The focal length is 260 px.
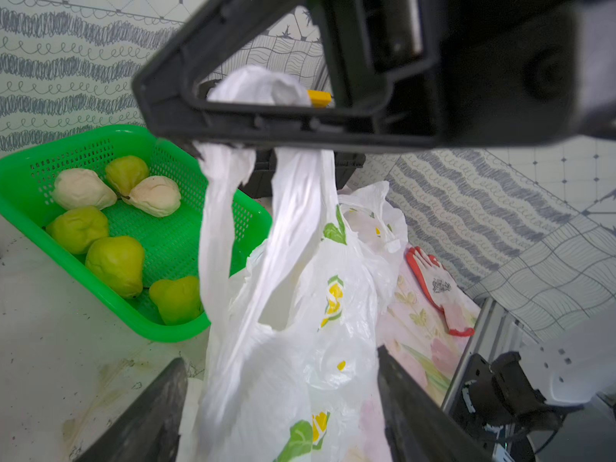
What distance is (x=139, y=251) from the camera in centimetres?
36.3

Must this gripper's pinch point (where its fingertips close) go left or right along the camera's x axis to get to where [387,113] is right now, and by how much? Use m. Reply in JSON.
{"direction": "right", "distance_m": 0.030}

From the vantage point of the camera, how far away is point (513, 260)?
674 millimetres

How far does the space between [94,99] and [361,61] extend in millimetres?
558

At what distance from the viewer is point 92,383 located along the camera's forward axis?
0.297 meters

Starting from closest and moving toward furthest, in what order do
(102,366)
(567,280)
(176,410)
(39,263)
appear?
1. (176,410)
2. (102,366)
3. (39,263)
4. (567,280)

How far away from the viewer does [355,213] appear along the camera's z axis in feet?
2.172

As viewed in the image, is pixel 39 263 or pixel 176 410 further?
pixel 39 263

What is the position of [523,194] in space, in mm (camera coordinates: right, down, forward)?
(469, -77, 618)

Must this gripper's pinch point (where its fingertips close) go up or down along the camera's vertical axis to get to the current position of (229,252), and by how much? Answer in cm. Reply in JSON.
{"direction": "up", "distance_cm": 4.1}

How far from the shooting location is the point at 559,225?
23.58 inches

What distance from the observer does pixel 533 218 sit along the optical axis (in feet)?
2.042

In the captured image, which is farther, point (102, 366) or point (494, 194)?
point (494, 194)

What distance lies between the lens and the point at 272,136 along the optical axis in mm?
69

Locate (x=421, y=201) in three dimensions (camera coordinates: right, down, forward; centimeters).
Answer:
(31.4, -7.9, 76.4)

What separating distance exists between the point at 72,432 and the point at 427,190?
2.675 ft

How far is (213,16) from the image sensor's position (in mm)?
62

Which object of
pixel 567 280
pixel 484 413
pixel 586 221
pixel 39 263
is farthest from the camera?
pixel 567 280

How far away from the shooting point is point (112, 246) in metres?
0.335

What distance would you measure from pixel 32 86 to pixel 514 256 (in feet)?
3.276

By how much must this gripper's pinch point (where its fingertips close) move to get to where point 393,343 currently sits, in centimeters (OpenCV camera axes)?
(17.0, 15.1, 42.2)

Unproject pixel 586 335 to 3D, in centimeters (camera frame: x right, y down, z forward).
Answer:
(30.8, 10.9, 32.5)

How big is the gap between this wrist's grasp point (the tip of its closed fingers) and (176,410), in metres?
0.037

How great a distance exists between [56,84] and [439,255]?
92.1 centimetres

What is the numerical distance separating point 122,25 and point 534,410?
0.800 meters

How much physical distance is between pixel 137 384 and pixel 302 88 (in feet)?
1.290

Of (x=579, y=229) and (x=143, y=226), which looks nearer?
(x=143, y=226)
